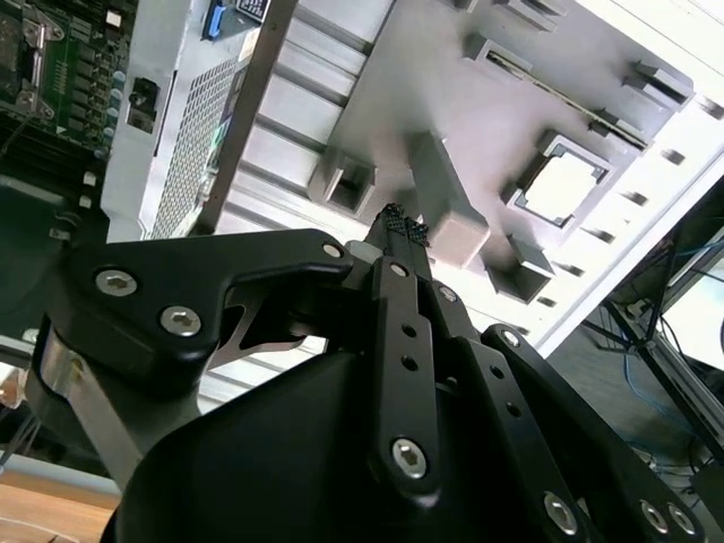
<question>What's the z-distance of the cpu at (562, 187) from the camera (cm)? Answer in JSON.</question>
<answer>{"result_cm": 34.2}</answer>
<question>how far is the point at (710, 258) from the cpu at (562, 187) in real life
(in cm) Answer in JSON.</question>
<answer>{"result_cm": 118.2}</answer>
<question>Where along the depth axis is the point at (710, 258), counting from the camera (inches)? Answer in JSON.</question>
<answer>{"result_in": 47.6}</answer>
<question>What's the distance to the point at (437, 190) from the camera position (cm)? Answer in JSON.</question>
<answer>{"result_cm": 25.8}</answer>
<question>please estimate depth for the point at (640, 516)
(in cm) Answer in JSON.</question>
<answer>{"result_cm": 7.6}</answer>
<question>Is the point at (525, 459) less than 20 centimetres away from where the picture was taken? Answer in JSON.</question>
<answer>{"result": true}</answer>
